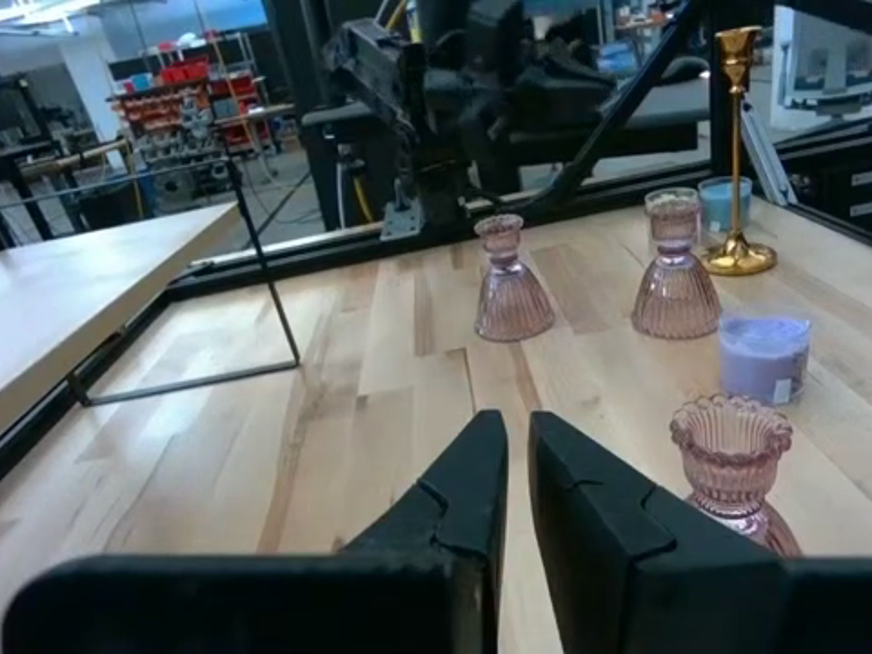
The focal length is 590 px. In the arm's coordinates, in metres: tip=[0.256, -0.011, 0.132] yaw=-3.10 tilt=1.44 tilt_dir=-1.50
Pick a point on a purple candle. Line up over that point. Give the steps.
Purple candle: pixel (762, 342)
Where the gripper would land: below the image
Error right in the image ≈ 0.138 m
Error up in the image ≈ 0.205 m
Image right, in the arm's axes = (cos(yaw), sin(yaw)) = (cos(-3.10), sin(-3.10)) = (-0.999, -0.042)
Image up, in the arm's axes = (-sin(yaw), cos(yaw)) = (0.042, -0.999)
Move = error right * image right + error up * image up = 0.138 * (-0.999, -0.042) + 0.205 * (0.042, -0.999) = (-0.129, -0.211) m
Goal = tip + move = (0.256, -0.011) + (-0.129, -0.211) = (0.127, -0.222) m
Distance to move = sqrt((-0.129)^2 + (-0.211)^2) = 0.247 m
Lined up to begin with (within 0.02 m)? 0.247 >= 0.02, so no
